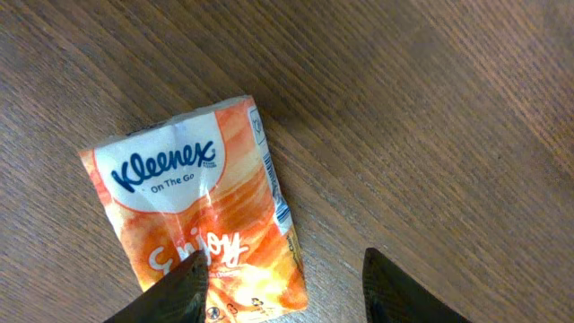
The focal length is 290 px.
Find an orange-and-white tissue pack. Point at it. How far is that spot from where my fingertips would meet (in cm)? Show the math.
Where the fingertips would meet: at (284, 265), depth ≈ 9.5 cm
Orange-and-white tissue pack: at (184, 178), depth ≈ 8.8 cm
Forward = object depth − fingertip depth = 8.8 − 9.5 = -0.7 cm
Right of the fingertips ≈ -3.0 cm
Down from the fingertips ≈ -2.9 cm
Straight-line distance = √(forward² + right² + down²) = √((-0.7)² + (-3.0)² + (-2.9)²) = 4.2 cm
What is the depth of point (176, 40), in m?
0.109
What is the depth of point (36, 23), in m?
0.104
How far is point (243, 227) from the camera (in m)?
0.096
